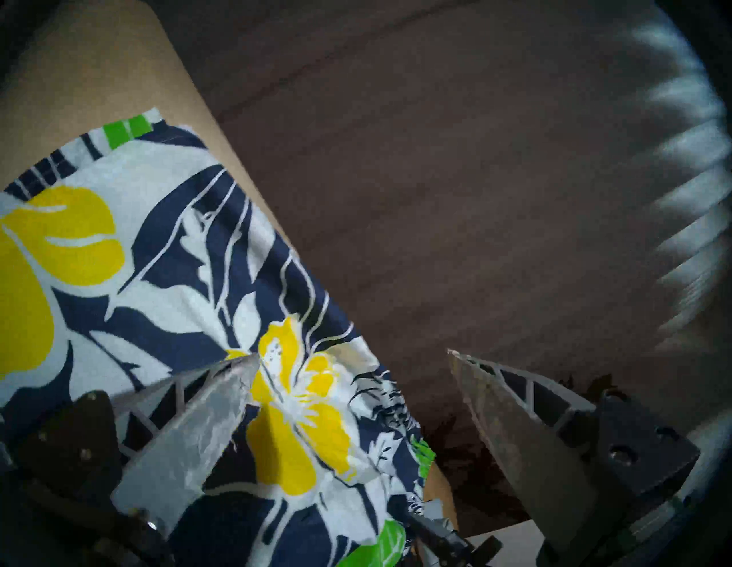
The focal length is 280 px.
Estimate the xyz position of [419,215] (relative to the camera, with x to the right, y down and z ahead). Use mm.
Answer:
(188, -208, 873)

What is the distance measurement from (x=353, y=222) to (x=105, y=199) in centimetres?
77.6

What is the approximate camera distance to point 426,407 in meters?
1.348

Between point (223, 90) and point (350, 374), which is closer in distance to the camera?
point (350, 374)

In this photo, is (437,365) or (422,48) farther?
(437,365)

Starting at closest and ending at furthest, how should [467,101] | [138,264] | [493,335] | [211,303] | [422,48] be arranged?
[138,264], [211,303], [422,48], [467,101], [493,335]

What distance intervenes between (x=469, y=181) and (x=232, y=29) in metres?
0.780

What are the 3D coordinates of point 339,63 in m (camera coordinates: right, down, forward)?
(-0.054, -0.561, 0.657)

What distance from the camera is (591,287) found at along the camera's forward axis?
3.341ft

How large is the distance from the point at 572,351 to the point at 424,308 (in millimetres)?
817

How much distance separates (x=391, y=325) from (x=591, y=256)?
2.660 ft

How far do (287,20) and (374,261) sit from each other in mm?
722

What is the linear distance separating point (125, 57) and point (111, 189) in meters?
0.160

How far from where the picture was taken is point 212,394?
7.6cm

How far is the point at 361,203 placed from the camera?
850 mm

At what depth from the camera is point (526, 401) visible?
7.3 centimetres

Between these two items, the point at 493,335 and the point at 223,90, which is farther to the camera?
the point at 493,335

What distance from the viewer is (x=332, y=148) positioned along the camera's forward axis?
30.29 inches

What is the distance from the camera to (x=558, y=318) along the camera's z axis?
42.94 inches

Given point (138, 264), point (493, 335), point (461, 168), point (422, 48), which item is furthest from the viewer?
point (493, 335)

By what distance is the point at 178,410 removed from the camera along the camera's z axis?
0.218 feet

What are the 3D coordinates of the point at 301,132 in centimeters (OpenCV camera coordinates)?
(-16.4, -41.4, 74.3)

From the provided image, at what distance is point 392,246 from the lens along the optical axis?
0.921 m
